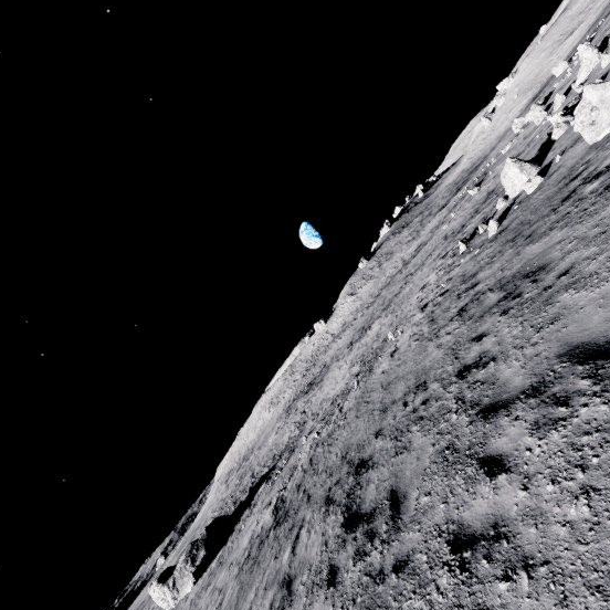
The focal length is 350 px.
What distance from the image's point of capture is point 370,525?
6.92 metres

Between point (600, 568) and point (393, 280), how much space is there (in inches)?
1896

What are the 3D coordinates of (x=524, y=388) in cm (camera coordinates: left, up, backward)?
(-330, -124, -539)

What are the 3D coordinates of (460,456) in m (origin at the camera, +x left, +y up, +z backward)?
(-2.46, -2.38, -5.72)

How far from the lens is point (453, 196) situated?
58.9m

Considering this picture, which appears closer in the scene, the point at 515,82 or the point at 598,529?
the point at 598,529

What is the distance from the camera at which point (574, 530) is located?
10.7 ft

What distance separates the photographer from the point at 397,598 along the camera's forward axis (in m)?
4.81

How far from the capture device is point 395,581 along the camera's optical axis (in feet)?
16.7

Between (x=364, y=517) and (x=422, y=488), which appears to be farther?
(x=364, y=517)

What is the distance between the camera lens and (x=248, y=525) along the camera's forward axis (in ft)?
75.0

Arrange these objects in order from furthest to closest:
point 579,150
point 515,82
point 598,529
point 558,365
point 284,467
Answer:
point 515,82
point 284,467
point 579,150
point 558,365
point 598,529

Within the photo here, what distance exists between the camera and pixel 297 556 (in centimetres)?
949

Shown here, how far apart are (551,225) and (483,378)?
5059 mm

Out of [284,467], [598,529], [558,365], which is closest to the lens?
[598,529]

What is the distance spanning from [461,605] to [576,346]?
11.5ft

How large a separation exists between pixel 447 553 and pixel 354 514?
385 centimetres

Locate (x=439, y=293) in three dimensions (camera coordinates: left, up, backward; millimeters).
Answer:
(-6374, 588, -16758)

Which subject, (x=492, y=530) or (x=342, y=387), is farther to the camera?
(x=342, y=387)

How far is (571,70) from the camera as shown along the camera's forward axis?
27847mm

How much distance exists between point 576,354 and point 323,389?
3349 cm

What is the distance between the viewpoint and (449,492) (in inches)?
211

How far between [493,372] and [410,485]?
255 centimetres
